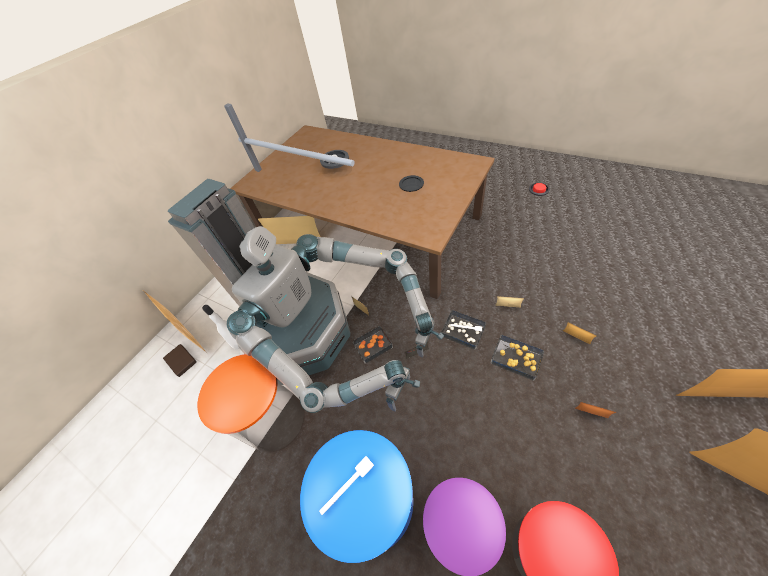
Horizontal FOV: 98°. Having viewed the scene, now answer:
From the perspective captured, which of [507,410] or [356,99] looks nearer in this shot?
[507,410]

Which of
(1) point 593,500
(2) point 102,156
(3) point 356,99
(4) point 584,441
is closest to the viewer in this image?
(1) point 593,500

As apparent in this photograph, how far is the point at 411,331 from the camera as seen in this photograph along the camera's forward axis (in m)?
1.905

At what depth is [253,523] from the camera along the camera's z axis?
4.720 ft

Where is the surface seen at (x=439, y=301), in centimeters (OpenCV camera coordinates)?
(33.1, 8.1, 200.4)

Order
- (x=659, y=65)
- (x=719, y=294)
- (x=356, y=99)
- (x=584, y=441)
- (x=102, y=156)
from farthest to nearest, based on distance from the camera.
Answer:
(x=356, y=99)
(x=659, y=65)
(x=719, y=294)
(x=102, y=156)
(x=584, y=441)

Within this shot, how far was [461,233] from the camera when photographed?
2318 millimetres

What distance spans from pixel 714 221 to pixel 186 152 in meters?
3.228

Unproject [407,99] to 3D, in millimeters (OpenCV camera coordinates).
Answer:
(211, -1692, 3014)

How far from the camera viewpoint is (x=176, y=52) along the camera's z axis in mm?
1706

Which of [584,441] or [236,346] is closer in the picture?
[584,441]

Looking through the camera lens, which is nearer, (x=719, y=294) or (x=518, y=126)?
(x=719, y=294)

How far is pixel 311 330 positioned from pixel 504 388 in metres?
0.997

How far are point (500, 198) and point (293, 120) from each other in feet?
5.429

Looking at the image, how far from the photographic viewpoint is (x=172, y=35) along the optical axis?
1667 millimetres

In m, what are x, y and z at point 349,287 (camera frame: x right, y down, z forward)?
(-0.220, -0.003, 2.144)

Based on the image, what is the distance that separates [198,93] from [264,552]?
2282mm

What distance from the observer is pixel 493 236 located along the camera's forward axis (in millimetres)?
2265

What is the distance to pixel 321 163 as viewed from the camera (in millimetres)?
2114

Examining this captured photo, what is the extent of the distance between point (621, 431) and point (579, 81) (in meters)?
2.235

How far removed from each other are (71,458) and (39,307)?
78.7cm

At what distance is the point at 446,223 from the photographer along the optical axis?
1.752 metres

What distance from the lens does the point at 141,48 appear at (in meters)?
1.575
